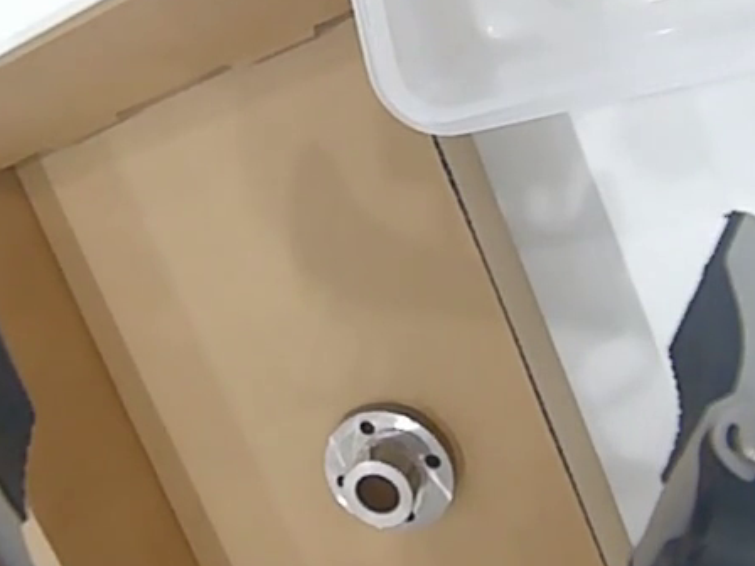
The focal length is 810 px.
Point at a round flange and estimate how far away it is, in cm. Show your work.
Position in the image: (385, 464)
Edge pixels: (324, 467), (454, 467)
Span in the image = 454 - 324 = 130 px
Real span ≈ 5.3 cm
Depth = focal length × real span / span in the image = 810 × 5.3 / 130 = 33.0 cm
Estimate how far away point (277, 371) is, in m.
0.345
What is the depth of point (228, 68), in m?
0.317
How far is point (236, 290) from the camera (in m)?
0.342
